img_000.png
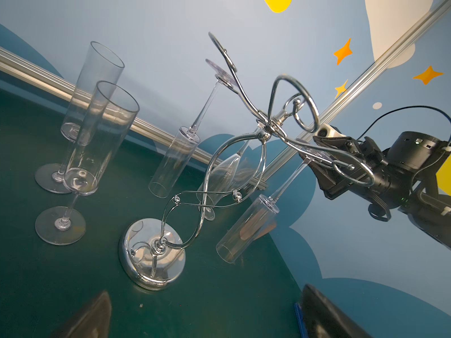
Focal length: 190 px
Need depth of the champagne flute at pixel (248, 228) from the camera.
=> 34.0 cm
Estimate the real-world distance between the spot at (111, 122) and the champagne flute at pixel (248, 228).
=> 26.3 cm
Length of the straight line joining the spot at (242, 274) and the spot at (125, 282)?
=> 33.8 cm
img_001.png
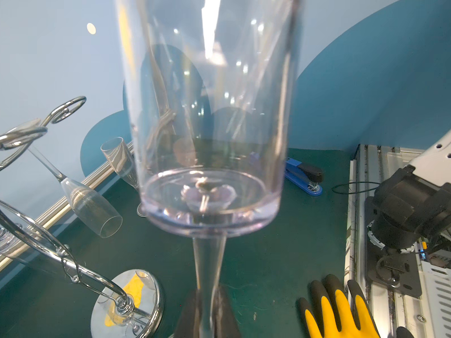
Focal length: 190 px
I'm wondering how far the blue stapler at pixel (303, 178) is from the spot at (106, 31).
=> 72.1 cm
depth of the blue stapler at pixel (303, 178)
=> 52.0 cm
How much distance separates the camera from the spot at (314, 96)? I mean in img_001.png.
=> 62.1 cm
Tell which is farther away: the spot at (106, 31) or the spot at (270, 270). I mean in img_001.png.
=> the spot at (106, 31)
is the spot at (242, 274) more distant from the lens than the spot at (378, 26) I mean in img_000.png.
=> no
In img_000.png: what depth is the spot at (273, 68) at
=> 64.5 cm
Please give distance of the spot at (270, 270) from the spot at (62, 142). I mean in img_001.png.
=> 63.2 cm
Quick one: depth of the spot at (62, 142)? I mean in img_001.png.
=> 50.3 cm
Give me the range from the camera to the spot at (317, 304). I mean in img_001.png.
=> 31.8 cm
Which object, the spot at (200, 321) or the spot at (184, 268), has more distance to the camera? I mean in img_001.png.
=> the spot at (184, 268)
